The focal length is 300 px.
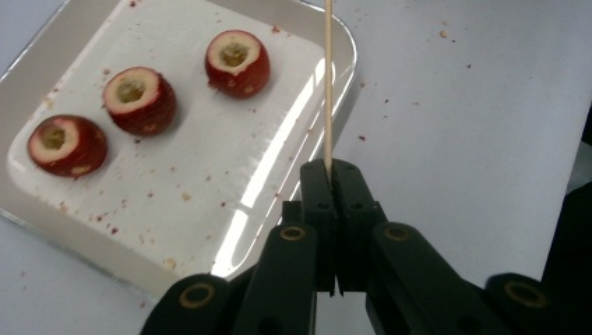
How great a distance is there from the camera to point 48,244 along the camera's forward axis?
0.460 ft

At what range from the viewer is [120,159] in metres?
0.147

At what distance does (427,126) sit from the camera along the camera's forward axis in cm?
15.2

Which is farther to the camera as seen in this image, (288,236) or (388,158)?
(388,158)

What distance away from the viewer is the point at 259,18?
16.7cm

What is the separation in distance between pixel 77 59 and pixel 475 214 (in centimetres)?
21.9

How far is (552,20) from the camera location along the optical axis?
0.167 meters

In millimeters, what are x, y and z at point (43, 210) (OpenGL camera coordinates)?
(-116, -20, -139)

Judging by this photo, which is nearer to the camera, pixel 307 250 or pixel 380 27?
pixel 307 250

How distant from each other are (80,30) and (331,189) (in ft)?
0.542

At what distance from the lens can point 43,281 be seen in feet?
0.445

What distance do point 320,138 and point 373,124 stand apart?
2.9cm

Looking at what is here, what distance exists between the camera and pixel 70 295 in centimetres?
13.4

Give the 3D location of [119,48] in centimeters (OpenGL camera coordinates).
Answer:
(-9.7, 6.6, -16.5)

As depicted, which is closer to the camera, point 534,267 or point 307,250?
point 307,250

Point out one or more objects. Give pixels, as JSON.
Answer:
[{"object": "skewer", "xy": [327, 77]}, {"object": "tray", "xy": [335, 42]}]

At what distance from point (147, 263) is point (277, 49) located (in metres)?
0.123

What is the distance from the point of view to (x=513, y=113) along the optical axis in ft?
0.500
